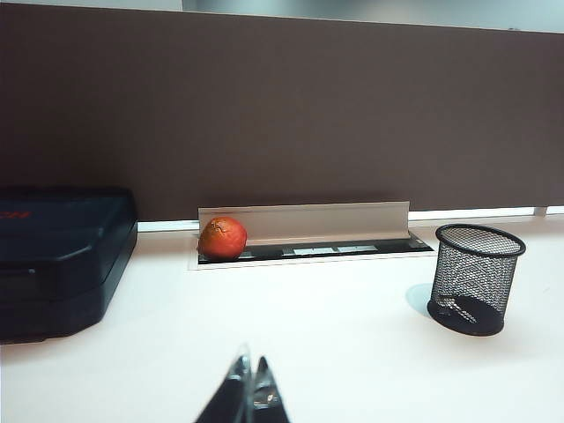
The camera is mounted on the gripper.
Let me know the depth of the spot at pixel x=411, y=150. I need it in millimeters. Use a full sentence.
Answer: Looking through the camera, the spot at pixel x=411, y=150 is about 714 millimeters away.
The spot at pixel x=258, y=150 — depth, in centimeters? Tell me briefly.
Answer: The depth of the spot at pixel x=258, y=150 is 66.3 centimeters.
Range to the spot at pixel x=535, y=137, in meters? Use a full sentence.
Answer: In camera coordinates, the spot at pixel x=535, y=137 has a depth of 0.751 meters.
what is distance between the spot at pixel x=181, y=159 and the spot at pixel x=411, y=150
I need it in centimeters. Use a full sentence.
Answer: In the real scene, the spot at pixel x=181, y=159 and the spot at pixel x=411, y=150 are separated by 40.0 centimeters, point to point.
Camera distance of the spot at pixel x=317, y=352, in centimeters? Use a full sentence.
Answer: The spot at pixel x=317, y=352 appears at a camera distance of 40.2 centimeters.
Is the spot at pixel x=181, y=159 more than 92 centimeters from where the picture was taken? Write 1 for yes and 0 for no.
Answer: 0
